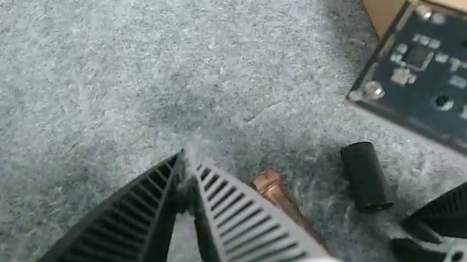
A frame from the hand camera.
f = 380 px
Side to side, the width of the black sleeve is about 2 cm.
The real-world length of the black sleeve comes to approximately 4 cm.
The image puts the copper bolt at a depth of 20 cm.
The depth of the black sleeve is 20 cm.
